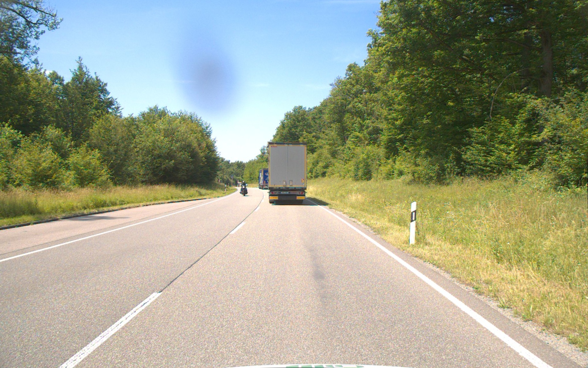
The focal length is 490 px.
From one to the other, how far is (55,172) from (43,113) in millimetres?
32187

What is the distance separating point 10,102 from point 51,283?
47.6 metres

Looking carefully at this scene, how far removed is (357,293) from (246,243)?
593 cm

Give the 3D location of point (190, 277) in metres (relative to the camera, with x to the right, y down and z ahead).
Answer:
(-1.73, 1.48, 7.92)

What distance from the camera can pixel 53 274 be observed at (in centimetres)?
830

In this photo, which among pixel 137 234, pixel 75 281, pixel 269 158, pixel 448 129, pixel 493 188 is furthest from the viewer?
pixel 448 129

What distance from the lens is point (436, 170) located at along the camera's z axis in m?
31.8

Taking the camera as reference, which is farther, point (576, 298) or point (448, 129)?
point (448, 129)

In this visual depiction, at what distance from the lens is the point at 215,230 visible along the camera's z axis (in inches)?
610

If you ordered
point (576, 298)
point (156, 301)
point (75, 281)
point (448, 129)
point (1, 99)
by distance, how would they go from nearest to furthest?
1. point (156, 301)
2. point (576, 298)
3. point (75, 281)
4. point (448, 129)
5. point (1, 99)

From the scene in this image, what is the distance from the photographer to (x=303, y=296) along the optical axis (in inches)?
264

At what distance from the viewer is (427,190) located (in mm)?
30505

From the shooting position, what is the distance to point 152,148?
52073 mm

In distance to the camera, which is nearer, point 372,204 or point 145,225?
point 145,225

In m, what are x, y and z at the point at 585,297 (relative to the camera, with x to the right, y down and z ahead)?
(4.08, 1.57, 7.04)

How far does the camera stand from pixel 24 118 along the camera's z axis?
180ft

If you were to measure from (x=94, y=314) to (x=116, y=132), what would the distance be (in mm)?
44332

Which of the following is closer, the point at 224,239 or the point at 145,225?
the point at 224,239

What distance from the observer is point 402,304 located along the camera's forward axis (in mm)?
6285

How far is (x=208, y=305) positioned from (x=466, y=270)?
15.8ft

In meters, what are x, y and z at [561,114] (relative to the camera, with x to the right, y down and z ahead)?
(8.82, -2.13, 16.58)

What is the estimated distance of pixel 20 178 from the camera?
1162 inches

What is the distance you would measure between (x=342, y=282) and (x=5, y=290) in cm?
486
